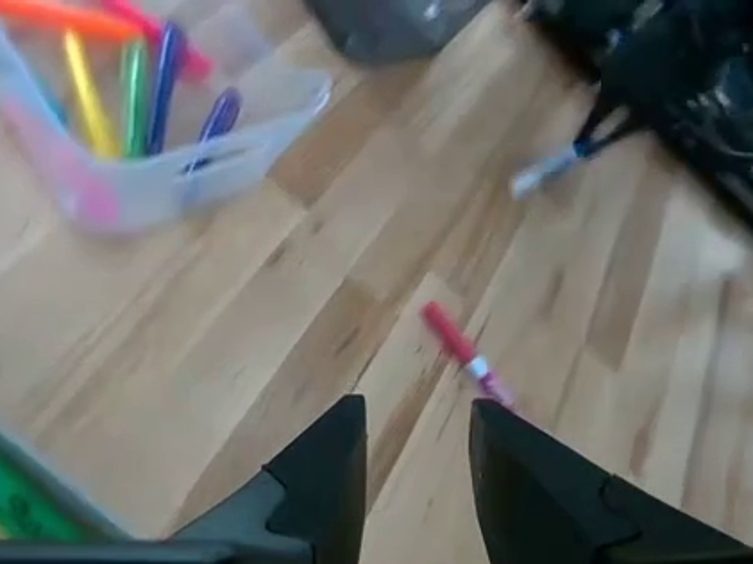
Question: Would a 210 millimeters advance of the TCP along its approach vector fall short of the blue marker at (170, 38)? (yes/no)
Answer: Yes.

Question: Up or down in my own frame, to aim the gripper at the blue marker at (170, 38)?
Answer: Up.

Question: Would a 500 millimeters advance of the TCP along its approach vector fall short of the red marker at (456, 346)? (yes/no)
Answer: No.

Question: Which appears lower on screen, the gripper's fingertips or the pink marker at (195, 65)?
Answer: The gripper's fingertips.

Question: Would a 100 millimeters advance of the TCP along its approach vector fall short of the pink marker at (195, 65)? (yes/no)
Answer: Yes.

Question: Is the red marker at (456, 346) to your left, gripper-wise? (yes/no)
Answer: No.

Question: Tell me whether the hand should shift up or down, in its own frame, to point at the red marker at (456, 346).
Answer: Down.

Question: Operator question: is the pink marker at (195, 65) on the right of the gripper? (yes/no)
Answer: No.

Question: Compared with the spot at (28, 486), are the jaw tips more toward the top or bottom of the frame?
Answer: Top.

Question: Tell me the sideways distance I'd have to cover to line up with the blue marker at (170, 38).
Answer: Left by 0.135 meters.

